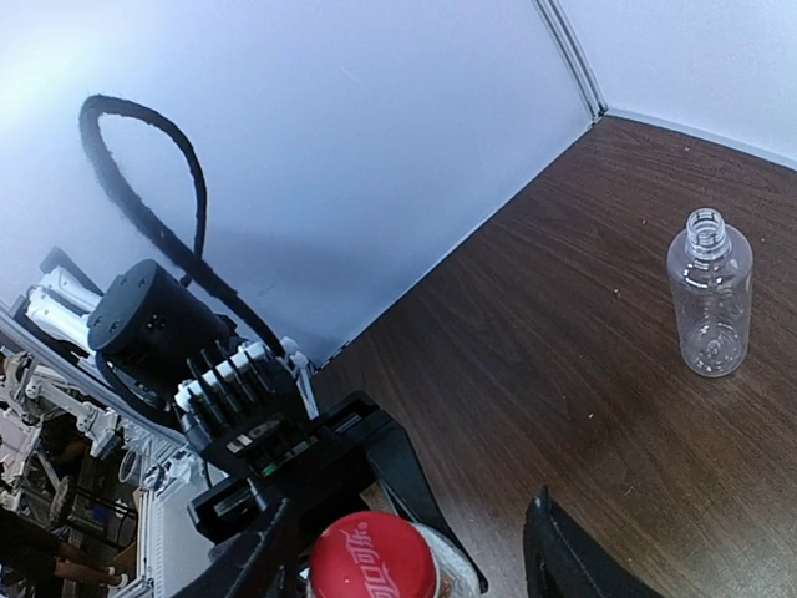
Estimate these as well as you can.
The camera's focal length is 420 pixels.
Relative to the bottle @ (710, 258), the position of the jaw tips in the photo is lower.
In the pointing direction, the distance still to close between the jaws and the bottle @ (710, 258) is 16.3 cm.
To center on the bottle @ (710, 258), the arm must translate right.
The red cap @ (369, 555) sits 1.4 cm from the gripper's fingertips.
